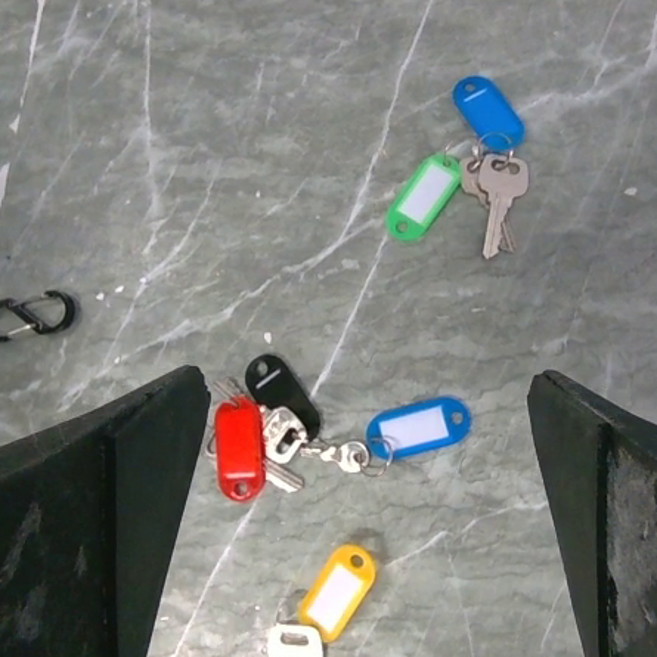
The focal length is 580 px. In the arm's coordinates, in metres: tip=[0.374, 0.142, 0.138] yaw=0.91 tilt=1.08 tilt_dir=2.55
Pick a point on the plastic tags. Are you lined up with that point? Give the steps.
Plastic tags: at (418, 425)
Spot straight below the gripper: (416, 398)
Error right in the picture ≈ 0.001 m
Error up in the picture ≈ -0.012 m
Picture right, in the arm's axes = (cos(yaw), sin(yaw)) = (cos(0.91), sin(0.91)) = (0.614, 0.790)
Picture up, in the arm's axes = (-sin(yaw), cos(yaw)) = (-0.790, 0.614)
Move = error right × picture right + error up × picture up = 0.001 × (0.614, 0.790) + (-0.012) × (-0.790, 0.614) = (0.010, -0.007) m
Target = tip + move = (0.374, 0.142) + (0.010, -0.007) = (0.384, 0.135) m
Distance to move = √(0.010² + (-0.007)²) = 0.012 m
Lined up (within 0.02 m)? 0.012 < 0.02, so yes
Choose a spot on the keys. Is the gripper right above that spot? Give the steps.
Keys: at (287, 439)
Spot straight below the gripper: (416, 398)
Error right in the picture ≈ -0.061 m
Error up in the picture ≈ -0.019 m
Picture right, in the arm's axes = (cos(yaw), sin(yaw)) = (cos(0.91), sin(0.91)) = (0.614, 0.790)
Picture up, in the arm's axes = (-sin(yaw), cos(yaw)) = (-0.790, 0.614)
Move = error right × picture right + error up × picture up = -0.061 × (0.614, 0.790) + (-0.019) × (-0.790, 0.614) = (-0.022, -0.060) m
Target = tip + move = (0.374, 0.142) + (-0.022, -0.060) = (0.352, 0.082) m
Distance to move = √((-0.022)² + (-0.060)²) = 0.064 m
Lined up (within 0.02 m)? 0.064 ≥ 0.02, so no
